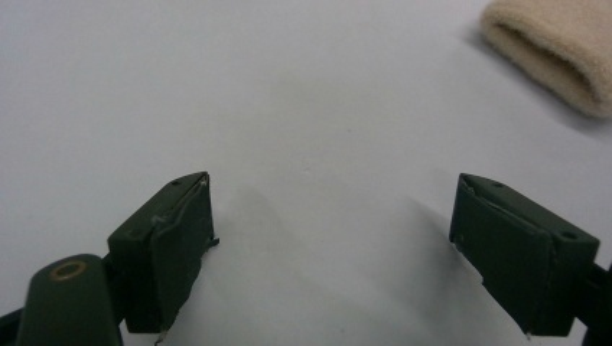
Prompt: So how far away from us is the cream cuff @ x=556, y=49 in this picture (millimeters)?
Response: Close to 131 mm.

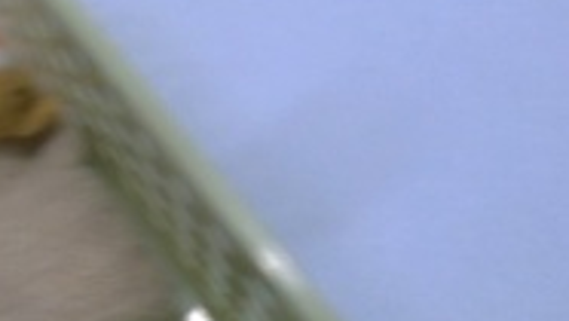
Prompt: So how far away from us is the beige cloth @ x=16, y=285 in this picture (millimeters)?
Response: Close to 190 mm.

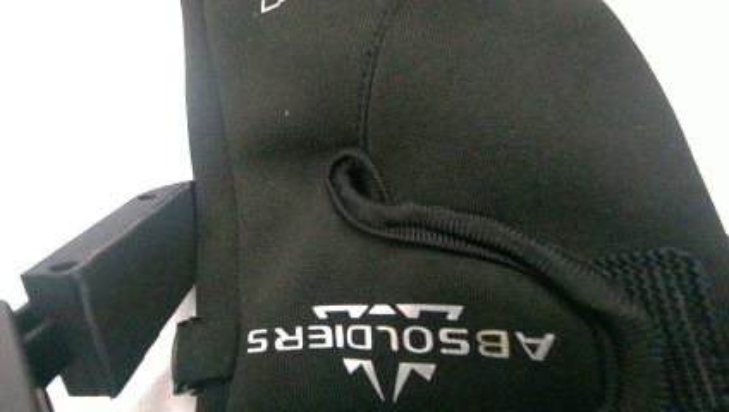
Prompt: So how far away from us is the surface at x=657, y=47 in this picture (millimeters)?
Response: Close to 120 mm.

